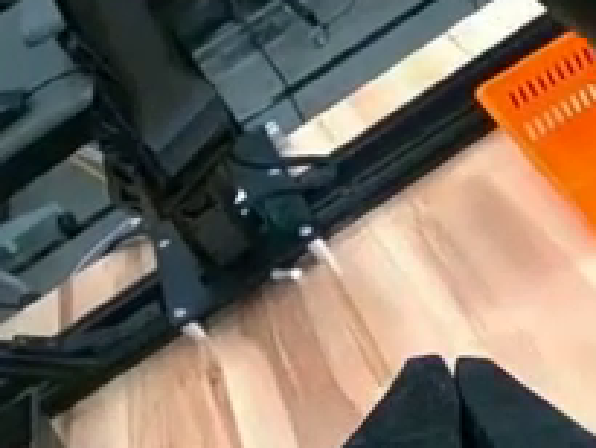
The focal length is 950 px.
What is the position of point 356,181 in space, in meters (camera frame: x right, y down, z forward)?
(0.045, -0.031, 0.700)

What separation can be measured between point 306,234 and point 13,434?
24.6 centimetres

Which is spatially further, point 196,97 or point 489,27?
point 489,27

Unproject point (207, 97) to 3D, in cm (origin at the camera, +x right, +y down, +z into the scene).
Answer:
(-5.7, -8.2, 61.9)

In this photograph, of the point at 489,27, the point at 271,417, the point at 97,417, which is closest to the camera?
the point at 271,417

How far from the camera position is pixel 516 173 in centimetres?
62.7

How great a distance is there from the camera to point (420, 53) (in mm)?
817

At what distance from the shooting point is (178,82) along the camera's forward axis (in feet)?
1.96

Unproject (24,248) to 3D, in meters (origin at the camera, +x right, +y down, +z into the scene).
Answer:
(-0.891, 0.082, 3.175)

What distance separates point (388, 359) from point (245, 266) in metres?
0.16

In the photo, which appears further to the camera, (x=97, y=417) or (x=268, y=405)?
(x=97, y=417)

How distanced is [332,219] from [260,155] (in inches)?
3.87

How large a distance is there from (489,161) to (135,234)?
1.134 ft

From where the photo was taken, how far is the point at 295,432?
555 millimetres

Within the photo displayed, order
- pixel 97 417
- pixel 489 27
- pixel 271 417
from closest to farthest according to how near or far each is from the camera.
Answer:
pixel 271 417, pixel 97 417, pixel 489 27

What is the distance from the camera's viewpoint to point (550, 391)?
1.547 feet

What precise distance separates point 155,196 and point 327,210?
0.13 m

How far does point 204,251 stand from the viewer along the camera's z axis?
26.81 inches

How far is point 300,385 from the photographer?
1.916 feet

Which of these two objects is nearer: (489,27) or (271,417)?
(271,417)

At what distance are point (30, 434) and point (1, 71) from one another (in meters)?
0.71

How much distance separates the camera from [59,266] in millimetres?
3000

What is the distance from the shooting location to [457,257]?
59.4 centimetres
